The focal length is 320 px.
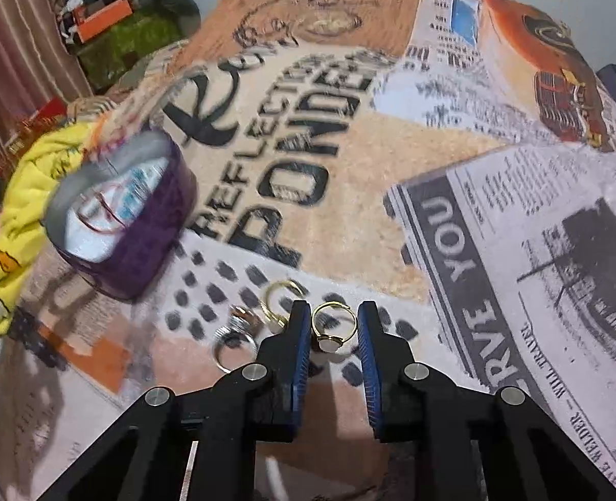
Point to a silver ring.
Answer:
(235, 346)

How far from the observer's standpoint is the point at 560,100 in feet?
0.903

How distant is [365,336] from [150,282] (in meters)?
0.118

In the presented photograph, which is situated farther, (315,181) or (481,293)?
(315,181)

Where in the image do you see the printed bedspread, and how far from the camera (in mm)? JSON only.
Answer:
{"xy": [441, 142], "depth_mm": 163}

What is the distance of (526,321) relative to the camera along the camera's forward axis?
0.395ft

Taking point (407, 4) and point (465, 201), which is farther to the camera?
point (407, 4)

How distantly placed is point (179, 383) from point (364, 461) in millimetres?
85

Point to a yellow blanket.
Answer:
(43, 172)

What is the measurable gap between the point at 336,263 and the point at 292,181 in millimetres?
54

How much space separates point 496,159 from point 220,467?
0.187m

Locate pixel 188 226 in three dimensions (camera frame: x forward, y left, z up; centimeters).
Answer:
(17.3, 6.9, 1.3)

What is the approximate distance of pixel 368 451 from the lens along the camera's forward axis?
10.4cm

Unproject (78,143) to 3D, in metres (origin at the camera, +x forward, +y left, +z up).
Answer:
(0.408, 0.392, 0.172)

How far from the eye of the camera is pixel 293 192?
0.554 ft

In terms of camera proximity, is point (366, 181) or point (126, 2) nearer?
point (366, 181)

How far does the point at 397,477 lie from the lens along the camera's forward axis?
0.097m

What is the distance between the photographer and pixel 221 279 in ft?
0.502

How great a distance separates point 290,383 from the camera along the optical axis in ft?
0.260

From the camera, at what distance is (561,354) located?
0.339 feet

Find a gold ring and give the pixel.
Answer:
[333, 326]
